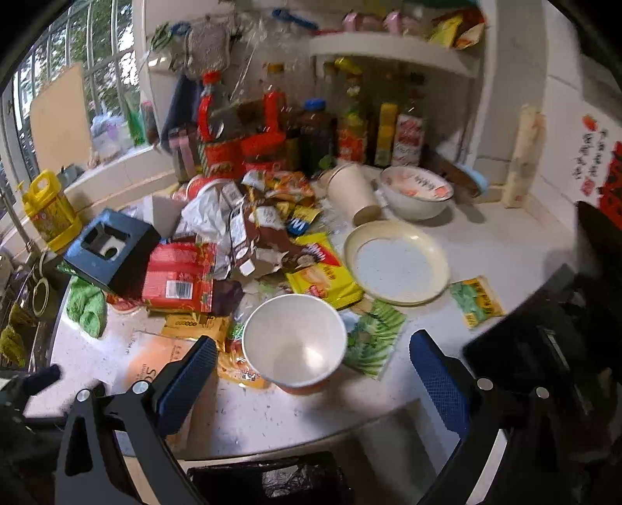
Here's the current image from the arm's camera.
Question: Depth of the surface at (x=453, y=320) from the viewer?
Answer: 25.6 centimetres

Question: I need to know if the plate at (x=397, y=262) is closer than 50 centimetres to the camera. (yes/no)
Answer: yes

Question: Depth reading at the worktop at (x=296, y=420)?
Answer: 19.2 centimetres

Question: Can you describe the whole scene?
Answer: A pale kitchen counter is crowded with colourful food packets, bowls, a plate and a dark box. Bottles and jars stand in the back corner beneath a curved shelf, and a window with bars is on the left. Dark gripper parts reach in from the bottom of the image.

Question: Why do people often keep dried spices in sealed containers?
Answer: Sealed containers keep out air and moisture, which helps spices hold their flavour longer.

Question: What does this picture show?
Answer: It shows a cluttered kitchen counter covered with food packets, bowls, bottles and a plate, with black gripper jaws at the bottom of the view.

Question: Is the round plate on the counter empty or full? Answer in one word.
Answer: Empty

